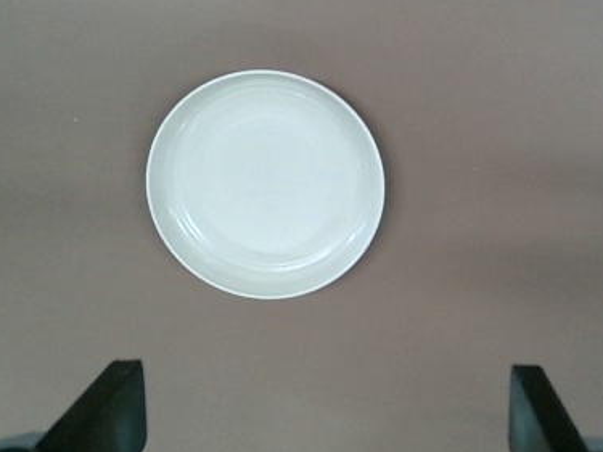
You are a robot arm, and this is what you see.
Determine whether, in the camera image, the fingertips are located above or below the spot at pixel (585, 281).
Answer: The fingertips appear below the spot at pixel (585, 281) in the camera image.
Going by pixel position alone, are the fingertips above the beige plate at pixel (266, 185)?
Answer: No.
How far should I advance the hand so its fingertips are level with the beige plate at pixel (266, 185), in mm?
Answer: About 379 mm.
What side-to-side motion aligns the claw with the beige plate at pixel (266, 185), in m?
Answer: Close to 0.079 m left.
